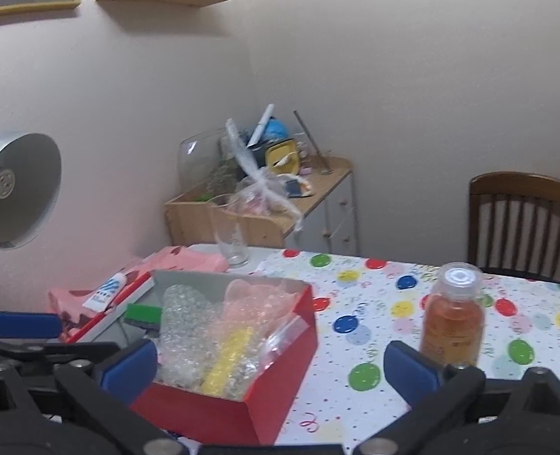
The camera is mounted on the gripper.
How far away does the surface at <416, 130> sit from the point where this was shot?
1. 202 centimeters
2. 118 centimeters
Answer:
2
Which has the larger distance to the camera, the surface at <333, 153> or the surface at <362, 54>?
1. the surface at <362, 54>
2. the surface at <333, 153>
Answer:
2
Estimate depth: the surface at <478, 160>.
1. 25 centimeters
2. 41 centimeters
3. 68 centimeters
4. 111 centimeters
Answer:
4
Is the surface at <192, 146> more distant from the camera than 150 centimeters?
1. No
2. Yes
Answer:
1
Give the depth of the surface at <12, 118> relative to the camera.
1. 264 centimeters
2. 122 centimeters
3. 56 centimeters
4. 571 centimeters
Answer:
3
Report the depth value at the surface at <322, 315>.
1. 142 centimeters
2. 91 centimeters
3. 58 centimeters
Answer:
3
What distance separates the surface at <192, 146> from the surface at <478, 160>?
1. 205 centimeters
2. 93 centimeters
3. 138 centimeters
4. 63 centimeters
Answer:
2
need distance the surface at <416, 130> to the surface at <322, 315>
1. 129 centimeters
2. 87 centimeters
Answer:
2
